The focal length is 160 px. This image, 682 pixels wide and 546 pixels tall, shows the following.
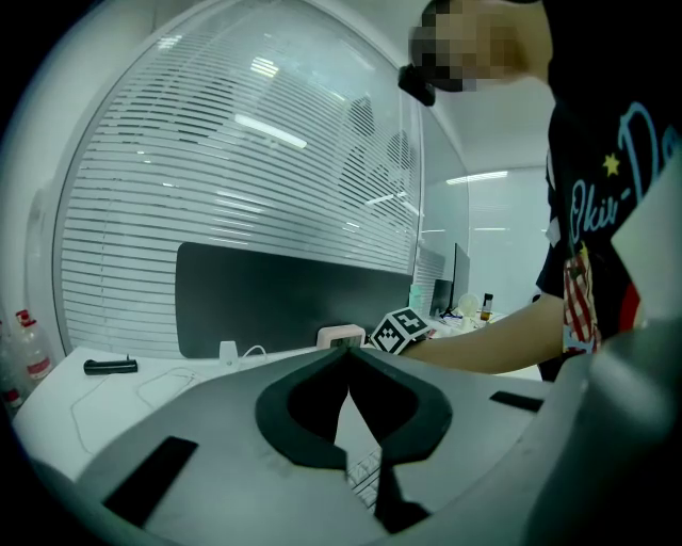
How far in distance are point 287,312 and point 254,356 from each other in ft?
0.44

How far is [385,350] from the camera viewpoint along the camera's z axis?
0.27 meters

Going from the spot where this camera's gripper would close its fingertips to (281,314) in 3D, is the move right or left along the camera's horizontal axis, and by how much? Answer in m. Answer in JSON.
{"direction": "left", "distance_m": 0.153}

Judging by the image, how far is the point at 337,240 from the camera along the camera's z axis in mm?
514

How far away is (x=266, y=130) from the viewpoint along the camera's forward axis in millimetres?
331

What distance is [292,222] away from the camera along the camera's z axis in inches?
16.30

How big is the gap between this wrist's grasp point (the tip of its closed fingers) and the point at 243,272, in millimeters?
287

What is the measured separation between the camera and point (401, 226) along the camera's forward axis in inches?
28.78

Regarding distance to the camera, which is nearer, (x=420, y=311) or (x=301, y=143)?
(x=301, y=143)

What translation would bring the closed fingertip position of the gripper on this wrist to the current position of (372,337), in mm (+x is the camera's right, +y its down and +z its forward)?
(48, 77, 189)

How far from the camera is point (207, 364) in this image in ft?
0.82

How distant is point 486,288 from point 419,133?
1661 mm

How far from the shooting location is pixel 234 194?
31.5 centimetres

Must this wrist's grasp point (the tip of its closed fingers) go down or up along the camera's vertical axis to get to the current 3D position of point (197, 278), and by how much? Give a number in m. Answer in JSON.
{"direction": "up", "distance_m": 0.039}

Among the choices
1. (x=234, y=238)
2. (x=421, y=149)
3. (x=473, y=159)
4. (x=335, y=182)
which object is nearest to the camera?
(x=234, y=238)

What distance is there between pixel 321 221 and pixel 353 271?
0.590 ft

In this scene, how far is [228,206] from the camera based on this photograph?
1.015 ft

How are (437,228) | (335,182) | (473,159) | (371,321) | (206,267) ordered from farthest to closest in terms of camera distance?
(473,159)
(437,228)
(371,321)
(335,182)
(206,267)

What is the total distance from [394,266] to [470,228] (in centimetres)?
160.7

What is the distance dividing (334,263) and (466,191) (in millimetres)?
2033

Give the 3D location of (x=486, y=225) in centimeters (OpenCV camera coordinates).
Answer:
(163.5, -52.3, 144.9)

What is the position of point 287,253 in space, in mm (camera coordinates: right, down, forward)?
(-151, -48, 414)

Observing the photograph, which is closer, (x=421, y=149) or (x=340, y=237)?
(x=340, y=237)

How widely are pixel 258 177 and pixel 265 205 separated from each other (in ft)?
0.25

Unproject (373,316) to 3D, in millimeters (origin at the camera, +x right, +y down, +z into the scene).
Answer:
(107, 163, 563)

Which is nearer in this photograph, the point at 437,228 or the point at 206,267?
the point at 206,267

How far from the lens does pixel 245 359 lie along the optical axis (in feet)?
1.02
